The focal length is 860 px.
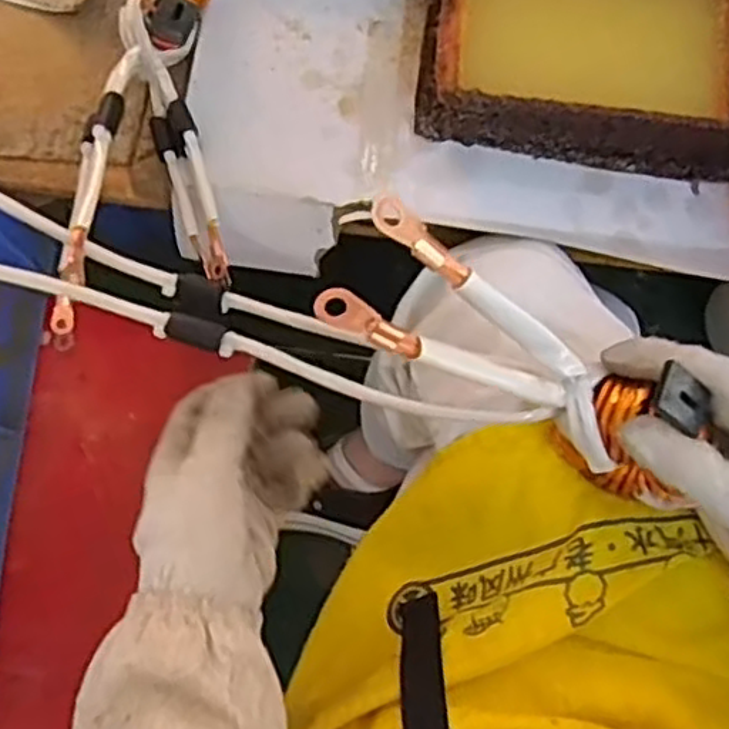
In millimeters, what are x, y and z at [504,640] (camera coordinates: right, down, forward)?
(75, 143, 464)

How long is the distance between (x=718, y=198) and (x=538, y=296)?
0.168 metres

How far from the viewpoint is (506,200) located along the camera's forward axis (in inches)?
22.53

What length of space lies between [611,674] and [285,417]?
8.59 inches

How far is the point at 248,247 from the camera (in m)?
0.603

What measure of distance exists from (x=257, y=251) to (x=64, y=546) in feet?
0.793

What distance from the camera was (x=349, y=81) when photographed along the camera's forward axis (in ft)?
1.990

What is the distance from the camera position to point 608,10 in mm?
565

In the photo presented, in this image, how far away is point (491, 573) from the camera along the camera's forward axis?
504mm

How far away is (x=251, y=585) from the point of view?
44.7cm

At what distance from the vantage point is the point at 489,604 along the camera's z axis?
0.484 meters

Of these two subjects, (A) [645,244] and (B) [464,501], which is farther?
(A) [645,244]

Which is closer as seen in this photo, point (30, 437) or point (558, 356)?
point (558, 356)

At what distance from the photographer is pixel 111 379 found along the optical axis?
2.103ft

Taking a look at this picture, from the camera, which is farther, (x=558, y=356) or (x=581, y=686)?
(x=581, y=686)

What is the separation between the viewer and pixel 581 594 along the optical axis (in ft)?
1.520

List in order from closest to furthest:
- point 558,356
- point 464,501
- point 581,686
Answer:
point 558,356 < point 581,686 < point 464,501

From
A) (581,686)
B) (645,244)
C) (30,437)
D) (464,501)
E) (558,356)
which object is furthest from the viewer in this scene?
(30,437)

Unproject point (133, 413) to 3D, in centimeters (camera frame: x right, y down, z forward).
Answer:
(-16.6, 3.4, 63.7)

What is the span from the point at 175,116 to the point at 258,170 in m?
0.065

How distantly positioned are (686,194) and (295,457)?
0.328 metres

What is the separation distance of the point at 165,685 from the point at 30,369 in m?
0.317

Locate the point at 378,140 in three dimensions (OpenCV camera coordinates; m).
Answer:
(0.010, -0.158, 0.593)
